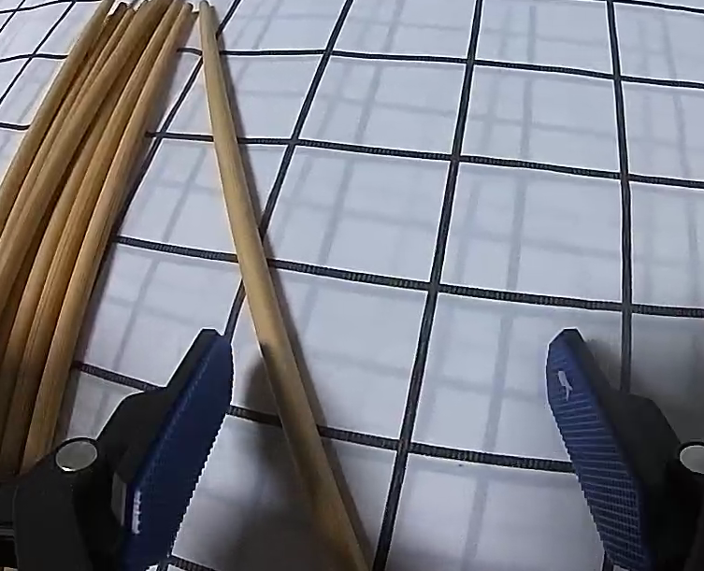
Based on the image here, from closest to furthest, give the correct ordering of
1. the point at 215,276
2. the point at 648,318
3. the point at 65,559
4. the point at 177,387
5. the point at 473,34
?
1. the point at 65,559
2. the point at 177,387
3. the point at 648,318
4. the point at 215,276
5. the point at 473,34

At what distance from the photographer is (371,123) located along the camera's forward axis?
0.530 feet

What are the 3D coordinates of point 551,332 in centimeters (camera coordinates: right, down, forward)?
(4.5, 1.1, 12.6)

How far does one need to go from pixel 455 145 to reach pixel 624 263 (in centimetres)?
5.7

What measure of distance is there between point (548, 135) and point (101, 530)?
0.467 feet

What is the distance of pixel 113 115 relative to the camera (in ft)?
0.574

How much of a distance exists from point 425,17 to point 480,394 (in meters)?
0.129

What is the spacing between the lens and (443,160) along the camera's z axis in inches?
5.98

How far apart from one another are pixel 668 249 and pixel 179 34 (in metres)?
0.180

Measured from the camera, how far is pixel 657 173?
13.8 centimetres

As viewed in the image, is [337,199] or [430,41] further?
[430,41]

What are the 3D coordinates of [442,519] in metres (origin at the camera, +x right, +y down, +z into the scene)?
(0.018, 0.050, 0.113)

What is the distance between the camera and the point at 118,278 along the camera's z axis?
0.153 meters

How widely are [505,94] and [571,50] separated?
1.22 inches

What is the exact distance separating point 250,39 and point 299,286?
101mm

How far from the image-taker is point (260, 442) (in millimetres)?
127

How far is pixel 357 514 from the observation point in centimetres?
11.6

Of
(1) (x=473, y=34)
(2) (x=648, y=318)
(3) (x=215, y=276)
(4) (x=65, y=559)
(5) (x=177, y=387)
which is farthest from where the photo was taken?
(1) (x=473, y=34)

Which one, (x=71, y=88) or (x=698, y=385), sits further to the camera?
(x=71, y=88)

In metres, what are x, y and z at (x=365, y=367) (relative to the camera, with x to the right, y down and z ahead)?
(0.003, 0.019, 0.131)

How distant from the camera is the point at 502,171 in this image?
147mm

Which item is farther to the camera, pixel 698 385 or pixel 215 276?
pixel 215 276

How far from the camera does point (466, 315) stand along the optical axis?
13.2cm
